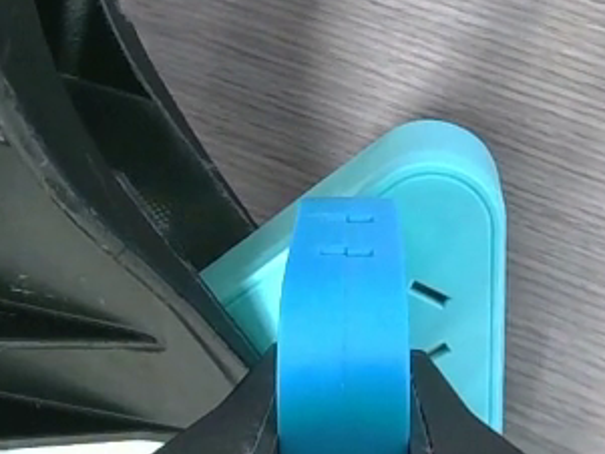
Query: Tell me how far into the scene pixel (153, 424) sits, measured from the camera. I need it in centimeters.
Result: 15.5 centimeters
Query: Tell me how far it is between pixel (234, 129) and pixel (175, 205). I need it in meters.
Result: 0.045 meters
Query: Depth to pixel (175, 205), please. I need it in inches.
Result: 6.9 inches
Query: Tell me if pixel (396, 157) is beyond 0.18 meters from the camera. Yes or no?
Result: no
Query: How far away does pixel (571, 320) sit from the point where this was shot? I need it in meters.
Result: 0.192 meters
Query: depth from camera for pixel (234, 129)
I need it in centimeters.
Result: 21.4 centimeters
